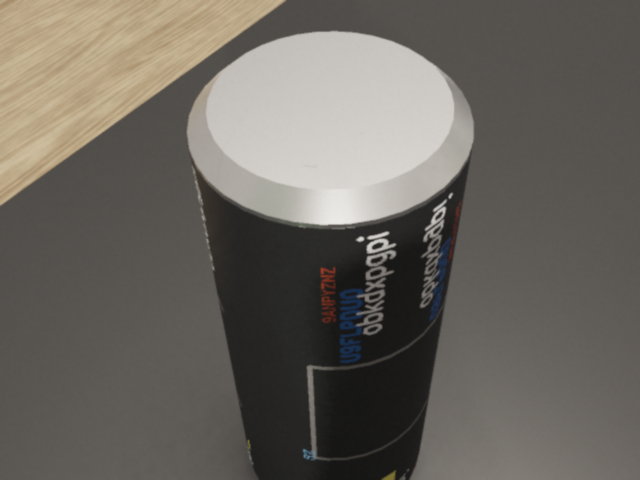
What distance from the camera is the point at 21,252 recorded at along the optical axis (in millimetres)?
295

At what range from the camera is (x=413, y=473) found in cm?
23.3

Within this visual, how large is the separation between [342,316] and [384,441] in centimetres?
5.8

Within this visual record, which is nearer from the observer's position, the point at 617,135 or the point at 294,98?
the point at 294,98

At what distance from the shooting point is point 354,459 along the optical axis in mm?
191

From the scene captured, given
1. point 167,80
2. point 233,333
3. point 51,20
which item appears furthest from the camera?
point 51,20

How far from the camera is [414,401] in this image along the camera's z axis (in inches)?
7.31

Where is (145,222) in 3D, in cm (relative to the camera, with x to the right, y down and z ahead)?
(-6.9, -0.7, 30.4)

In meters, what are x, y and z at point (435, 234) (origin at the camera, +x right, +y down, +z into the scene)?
(0.021, -0.001, 0.139)

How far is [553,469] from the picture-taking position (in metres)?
0.233

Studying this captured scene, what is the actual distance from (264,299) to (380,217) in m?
0.032

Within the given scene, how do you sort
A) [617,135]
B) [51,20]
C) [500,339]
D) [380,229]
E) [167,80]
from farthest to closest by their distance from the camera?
[51,20] > [167,80] > [617,135] > [500,339] > [380,229]

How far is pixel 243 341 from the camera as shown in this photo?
16.6cm

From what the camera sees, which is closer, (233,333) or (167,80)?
(233,333)

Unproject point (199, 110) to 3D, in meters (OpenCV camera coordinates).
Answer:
(-0.022, -0.024, 0.141)

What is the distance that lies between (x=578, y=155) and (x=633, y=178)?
24mm

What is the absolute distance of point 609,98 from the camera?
1.146 ft

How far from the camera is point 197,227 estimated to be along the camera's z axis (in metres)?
0.302

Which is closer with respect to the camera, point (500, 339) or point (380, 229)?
point (380, 229)

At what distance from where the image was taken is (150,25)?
5.477 feet

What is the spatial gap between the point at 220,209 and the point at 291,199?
0.052 feet

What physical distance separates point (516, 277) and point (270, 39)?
0.597ft
